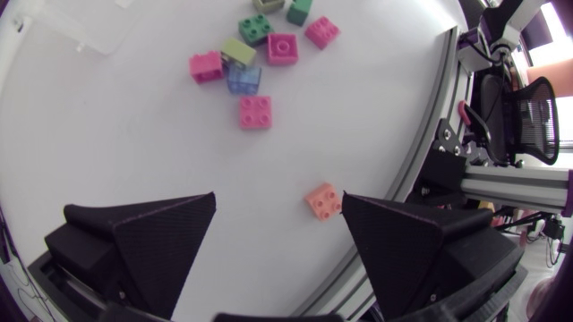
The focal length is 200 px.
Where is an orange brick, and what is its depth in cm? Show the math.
Position in the image: (322, 201)
Endpoints: (312, 210), (337, 194)
Size in the image = √((337 − 312)² + (210 − 194)²) = 30 px
Physical size ≈ 3.2 cm
Depth = focal length × physical size / size in the image = 200 × 3.2 / 30 = 21.3 cm
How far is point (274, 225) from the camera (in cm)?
21.9
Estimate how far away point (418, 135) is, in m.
0.247
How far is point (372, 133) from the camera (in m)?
0.240
